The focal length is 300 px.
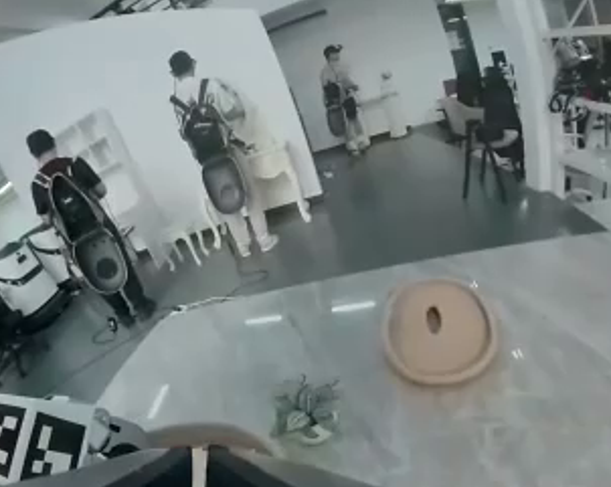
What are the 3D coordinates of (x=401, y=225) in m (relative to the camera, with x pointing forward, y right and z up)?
(2.605, 0.784, 0.155)

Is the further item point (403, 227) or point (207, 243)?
point (207, 243)

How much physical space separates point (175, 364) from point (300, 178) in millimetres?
3012

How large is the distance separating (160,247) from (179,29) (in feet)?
7.64

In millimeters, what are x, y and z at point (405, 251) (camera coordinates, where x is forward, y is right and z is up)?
(2251, 711, -48)

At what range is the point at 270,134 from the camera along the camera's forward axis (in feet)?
10.45

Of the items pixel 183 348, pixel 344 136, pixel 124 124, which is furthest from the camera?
pixel 344 136

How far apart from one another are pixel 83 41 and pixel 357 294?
379.8 cm

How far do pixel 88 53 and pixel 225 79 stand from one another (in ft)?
5.13

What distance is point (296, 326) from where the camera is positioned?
1.921 ft

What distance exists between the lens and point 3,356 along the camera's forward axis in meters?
1.93

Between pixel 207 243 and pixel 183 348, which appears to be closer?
pixel 183 348

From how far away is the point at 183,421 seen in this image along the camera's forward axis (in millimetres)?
414

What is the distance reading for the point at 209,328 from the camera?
63.8 cm

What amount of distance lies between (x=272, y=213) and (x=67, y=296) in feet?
9.11

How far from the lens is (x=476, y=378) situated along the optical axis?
389mm

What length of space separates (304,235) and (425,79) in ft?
13.76

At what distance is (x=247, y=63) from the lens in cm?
287.5

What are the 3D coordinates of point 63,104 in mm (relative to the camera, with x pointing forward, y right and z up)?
(2673, -2594, 1757)

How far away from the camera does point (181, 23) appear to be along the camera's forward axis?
2.62 m

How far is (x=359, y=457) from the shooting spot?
326 millimetres

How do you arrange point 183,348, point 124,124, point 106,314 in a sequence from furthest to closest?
point 124,124 > point 106,314 > point 183,348

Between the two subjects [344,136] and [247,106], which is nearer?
[247,106]
